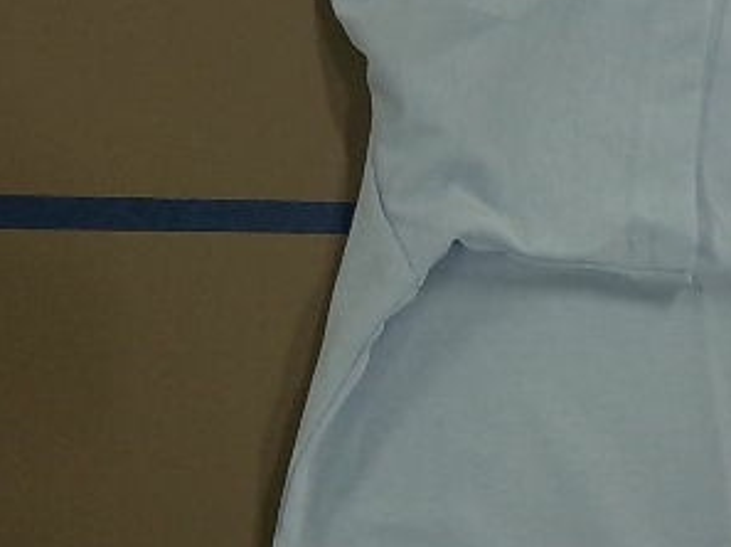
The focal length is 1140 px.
* **distance camera to point x=193, y=481:** 13 inches
* **line length point x=6, y=434 to point x=495, y=454:** 5 inches
* **line length point x=92, y=141 to point x=695, y=434:** 8 inches
* **point x=392, y=163 range from camera:** 13 inches
* **point x=6, y=434 distance to camera:** 13 inches
* **distance point x=350, y=3 to point x=193, y=481:** 6 inches
